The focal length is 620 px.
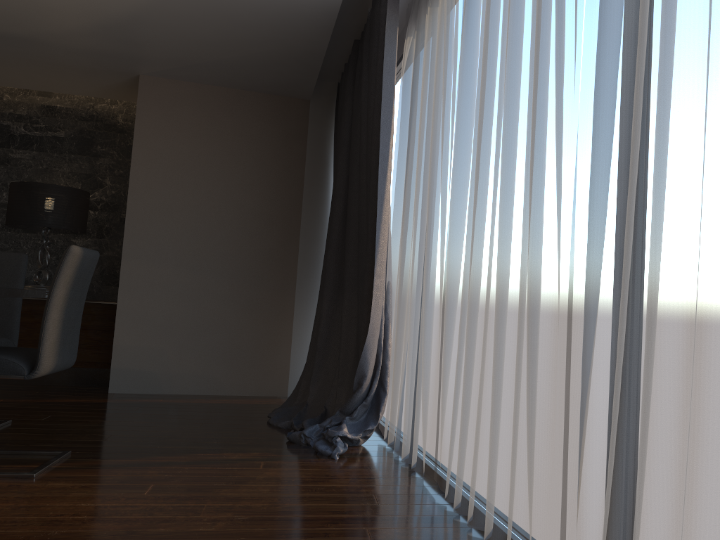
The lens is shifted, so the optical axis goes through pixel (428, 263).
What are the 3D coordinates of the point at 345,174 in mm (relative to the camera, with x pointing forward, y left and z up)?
(4357, 580, 633)

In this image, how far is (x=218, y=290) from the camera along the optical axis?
4.98 meters

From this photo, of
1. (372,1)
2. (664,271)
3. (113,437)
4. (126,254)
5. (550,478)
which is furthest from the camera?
(126,254)

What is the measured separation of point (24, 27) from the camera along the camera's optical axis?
4154 millimetres

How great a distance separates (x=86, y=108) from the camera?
18.7 ft

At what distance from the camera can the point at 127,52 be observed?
4467mm

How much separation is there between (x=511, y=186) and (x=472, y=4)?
3.20 feet

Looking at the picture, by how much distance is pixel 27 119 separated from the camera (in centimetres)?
561

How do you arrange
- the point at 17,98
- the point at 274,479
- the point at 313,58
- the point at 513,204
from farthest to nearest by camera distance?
the point at 17,98
the point at 313,58
the point at 274,479
the point at 513,204

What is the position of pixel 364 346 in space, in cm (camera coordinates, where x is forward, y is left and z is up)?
(337, 35, -45)

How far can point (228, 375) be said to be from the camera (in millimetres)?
4969

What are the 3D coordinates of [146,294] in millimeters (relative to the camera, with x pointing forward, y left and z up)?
(4830, 2198, -243)

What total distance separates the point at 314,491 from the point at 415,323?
3.09 ft

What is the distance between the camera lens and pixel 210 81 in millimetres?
4960

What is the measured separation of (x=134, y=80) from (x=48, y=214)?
1304 millimetres

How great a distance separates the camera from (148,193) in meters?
4.87

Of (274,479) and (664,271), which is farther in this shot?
(274,479)

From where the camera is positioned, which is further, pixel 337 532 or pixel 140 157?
pixel 140 157

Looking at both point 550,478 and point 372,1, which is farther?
point 372,1

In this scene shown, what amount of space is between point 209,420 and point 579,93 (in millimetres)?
3195

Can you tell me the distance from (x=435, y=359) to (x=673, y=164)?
1.74m

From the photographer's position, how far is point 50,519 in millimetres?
2080

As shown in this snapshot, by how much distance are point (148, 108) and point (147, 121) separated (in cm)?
11
